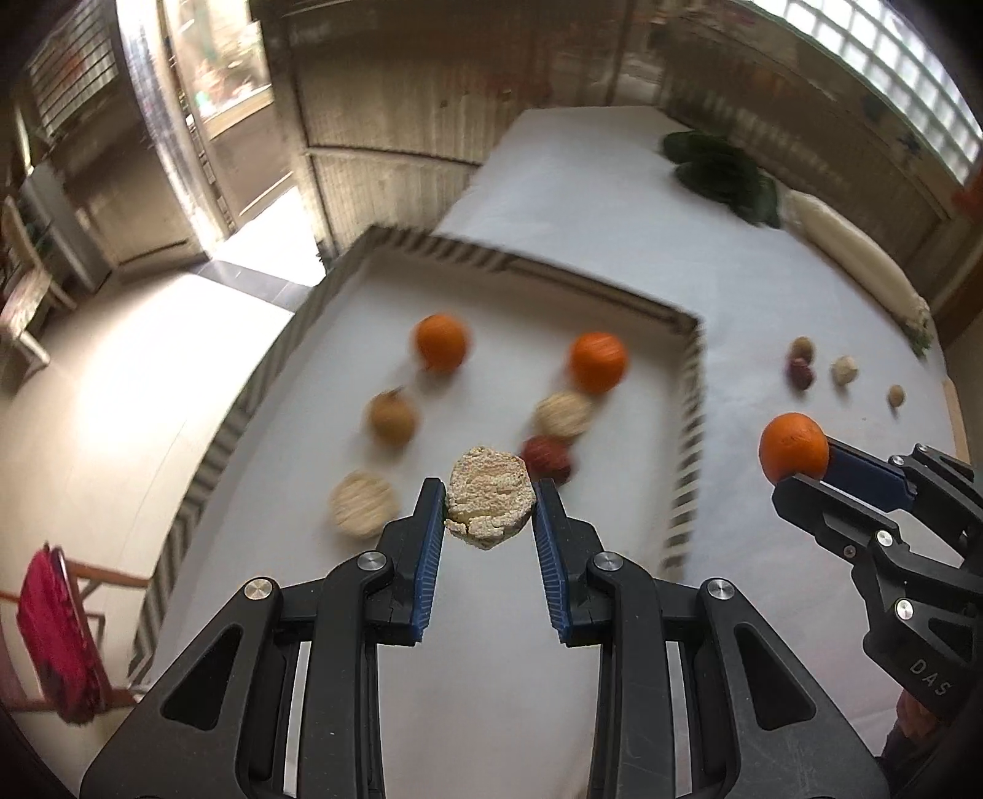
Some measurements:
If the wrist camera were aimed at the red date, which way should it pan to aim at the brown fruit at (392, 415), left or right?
Left
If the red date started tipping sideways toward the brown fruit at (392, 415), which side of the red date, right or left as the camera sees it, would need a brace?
Left
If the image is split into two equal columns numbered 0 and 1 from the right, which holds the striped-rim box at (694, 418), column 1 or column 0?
Column 0
